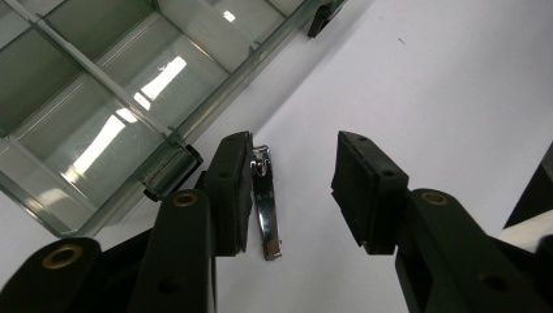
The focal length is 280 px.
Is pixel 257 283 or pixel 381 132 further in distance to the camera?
pixel 381 132

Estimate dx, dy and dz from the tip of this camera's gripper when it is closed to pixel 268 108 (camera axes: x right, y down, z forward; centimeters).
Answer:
(-1.5, -3.2, 4.0)

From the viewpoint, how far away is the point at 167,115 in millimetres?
142

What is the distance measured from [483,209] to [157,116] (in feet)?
0.63

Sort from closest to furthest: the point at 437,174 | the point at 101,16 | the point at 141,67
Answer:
the point at 101,16
the point at 141,67
the point at 437,174

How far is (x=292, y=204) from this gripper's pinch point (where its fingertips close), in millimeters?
39

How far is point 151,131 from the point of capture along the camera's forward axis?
14.0 centimetres

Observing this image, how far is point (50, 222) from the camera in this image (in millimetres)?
92

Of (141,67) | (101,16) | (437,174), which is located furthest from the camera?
(437,174)

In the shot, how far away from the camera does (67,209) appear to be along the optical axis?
0.421 ft

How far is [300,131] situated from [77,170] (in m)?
0.11

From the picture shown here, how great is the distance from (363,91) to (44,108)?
0.537 ft

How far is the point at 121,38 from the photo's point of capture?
142mm

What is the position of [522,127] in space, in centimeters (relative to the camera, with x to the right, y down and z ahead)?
(16.1, -1.9, 18.2)

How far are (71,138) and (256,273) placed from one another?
11.0cm

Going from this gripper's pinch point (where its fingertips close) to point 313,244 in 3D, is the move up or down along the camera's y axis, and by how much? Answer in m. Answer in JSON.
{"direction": "down", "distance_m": 0.039}

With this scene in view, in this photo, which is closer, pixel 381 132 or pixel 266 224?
pixel 266 224

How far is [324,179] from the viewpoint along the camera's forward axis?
0.500 ft

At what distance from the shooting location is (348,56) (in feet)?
0.55

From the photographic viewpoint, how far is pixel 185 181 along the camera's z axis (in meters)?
0.14

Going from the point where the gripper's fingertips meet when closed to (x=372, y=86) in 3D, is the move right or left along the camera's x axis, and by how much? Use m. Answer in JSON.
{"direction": "right", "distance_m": 0.047}

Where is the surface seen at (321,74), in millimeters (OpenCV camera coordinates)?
(27, -46, 161)

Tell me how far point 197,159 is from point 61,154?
0.214 ft

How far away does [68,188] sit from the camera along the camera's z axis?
0.13 meters

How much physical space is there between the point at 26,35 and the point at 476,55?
23.7 cm

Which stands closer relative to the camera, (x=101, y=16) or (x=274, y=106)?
(x=101, y=16)

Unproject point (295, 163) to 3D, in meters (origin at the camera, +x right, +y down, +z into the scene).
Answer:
(0.011, 0.004, 0.151)
